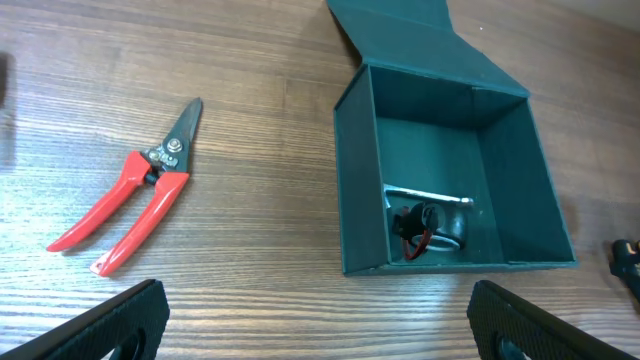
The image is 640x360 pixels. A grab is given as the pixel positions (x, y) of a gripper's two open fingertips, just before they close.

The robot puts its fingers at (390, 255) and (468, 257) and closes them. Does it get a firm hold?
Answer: No

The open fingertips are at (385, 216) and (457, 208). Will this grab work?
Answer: Yes

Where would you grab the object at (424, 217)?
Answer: [[389, 233], [467, 242]]

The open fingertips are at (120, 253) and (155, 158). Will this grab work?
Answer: No

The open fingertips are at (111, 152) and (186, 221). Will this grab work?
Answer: Yes

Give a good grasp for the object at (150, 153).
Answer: [[118, 154], [194, 198]]

